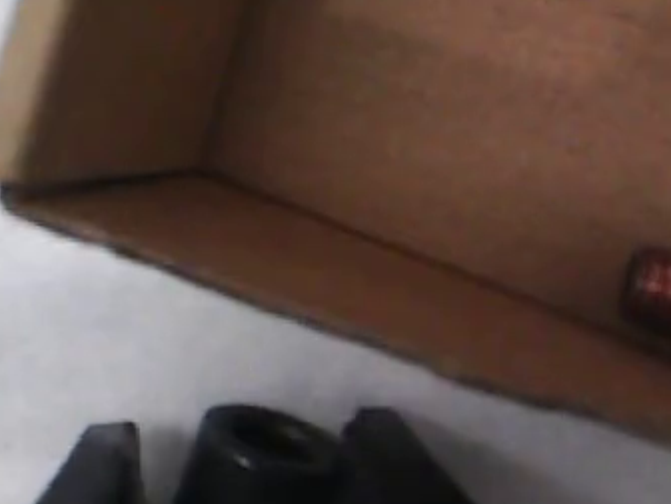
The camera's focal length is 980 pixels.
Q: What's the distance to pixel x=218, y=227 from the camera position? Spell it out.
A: Eight centimetres
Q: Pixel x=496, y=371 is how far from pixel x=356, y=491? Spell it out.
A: Four centimetres
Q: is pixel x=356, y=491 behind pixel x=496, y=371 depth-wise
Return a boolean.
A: True
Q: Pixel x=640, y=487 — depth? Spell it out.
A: Eleven centimetres
